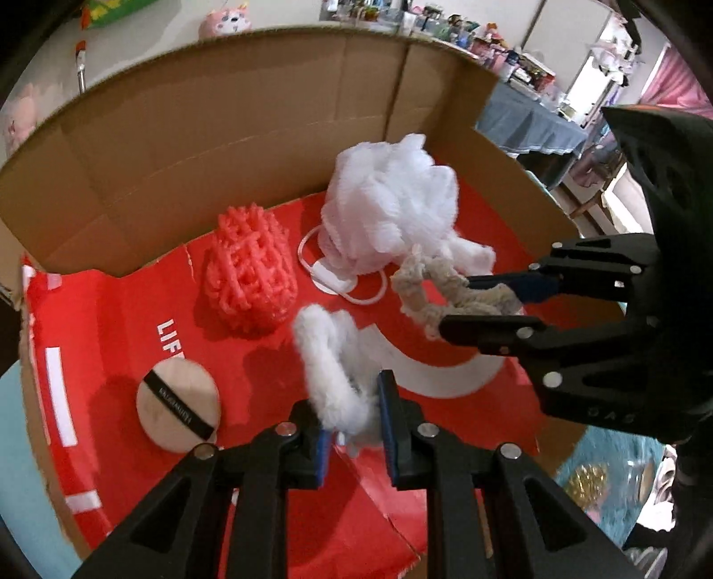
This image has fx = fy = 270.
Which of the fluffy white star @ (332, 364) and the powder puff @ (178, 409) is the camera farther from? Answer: the powder puff
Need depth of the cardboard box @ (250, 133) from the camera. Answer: 5.2 inches
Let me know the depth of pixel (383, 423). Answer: 3.5 inches
